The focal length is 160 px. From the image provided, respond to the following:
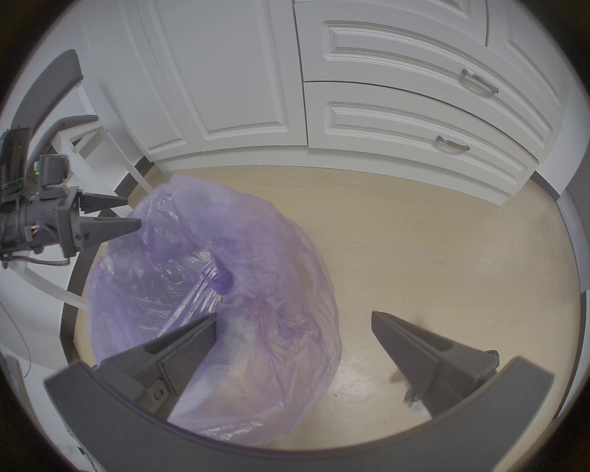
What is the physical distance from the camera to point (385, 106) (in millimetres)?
269

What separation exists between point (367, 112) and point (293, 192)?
0.289 m

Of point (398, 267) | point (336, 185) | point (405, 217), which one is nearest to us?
point (398, 267)

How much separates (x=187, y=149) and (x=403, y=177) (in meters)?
0.785

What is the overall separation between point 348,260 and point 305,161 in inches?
13.43

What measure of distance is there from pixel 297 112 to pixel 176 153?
534mm

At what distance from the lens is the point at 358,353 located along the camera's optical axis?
0.801ft

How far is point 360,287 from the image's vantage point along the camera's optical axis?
0.306m

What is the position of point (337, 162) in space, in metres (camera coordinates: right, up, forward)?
(0.133, 0.229, 0.460)

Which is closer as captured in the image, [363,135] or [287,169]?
[363,135]

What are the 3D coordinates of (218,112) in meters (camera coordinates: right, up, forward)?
(-0.223, 0.362, 0.365)

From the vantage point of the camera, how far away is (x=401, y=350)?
0.057 m

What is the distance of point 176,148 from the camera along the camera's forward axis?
0.500 metres

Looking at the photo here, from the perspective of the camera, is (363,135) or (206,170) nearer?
(363,135)

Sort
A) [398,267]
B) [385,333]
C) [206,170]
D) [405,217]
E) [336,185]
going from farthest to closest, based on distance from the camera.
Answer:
[206,170], [336,185], [405,217], [398,267], [385,333]

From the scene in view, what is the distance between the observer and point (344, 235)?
369 millimetres

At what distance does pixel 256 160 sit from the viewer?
0.524m

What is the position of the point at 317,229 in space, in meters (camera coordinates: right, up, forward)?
(0.056, 0.016, 0.386)

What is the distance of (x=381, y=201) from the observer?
406 mm

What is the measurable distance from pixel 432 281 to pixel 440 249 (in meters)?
0.092

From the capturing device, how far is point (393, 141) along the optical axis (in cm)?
33.8

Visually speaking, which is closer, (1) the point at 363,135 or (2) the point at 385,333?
(2) the point at 385,333

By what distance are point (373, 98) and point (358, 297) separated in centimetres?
43.4
